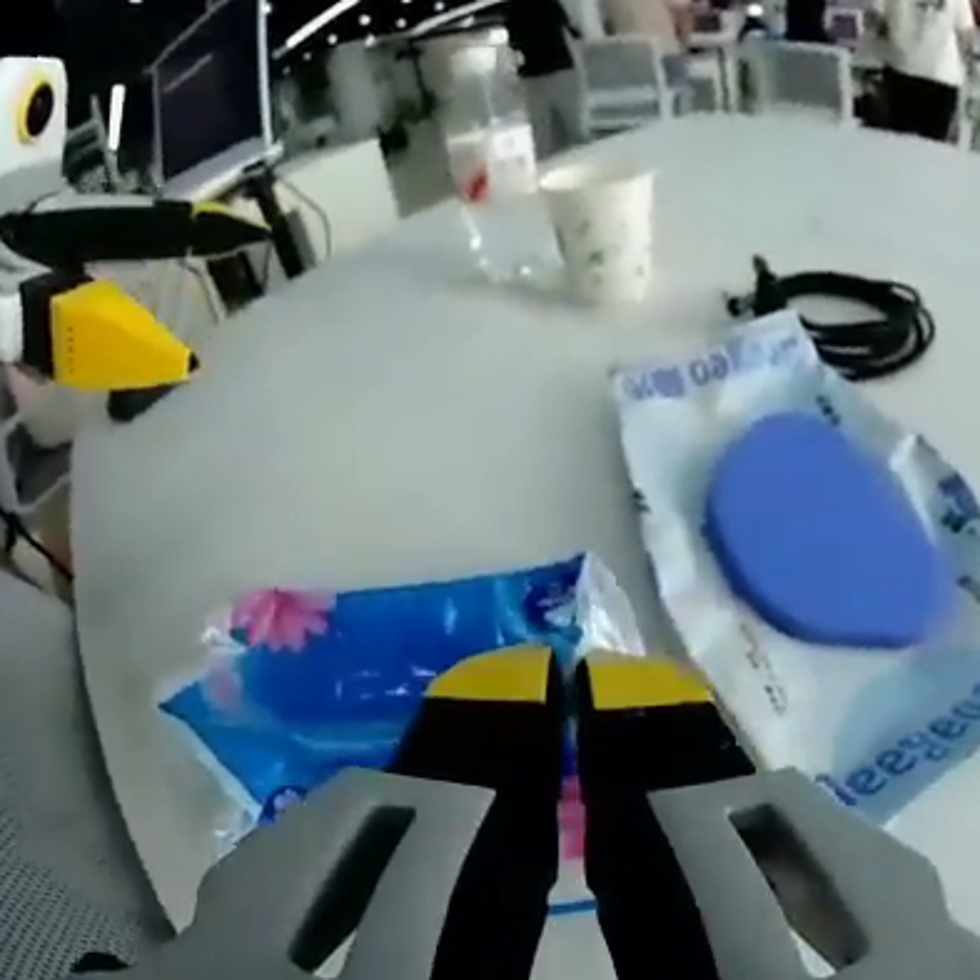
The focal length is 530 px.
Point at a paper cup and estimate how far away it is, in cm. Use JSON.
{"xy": [602, 203], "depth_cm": 28.1}
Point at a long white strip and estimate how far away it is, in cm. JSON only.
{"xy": [325, 16], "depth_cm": 347.2}
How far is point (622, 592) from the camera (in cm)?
15.5
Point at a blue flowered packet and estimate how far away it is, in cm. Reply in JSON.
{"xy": [310, 689], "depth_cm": 12.9}
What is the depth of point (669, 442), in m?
0.212
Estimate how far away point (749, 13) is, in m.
2.504
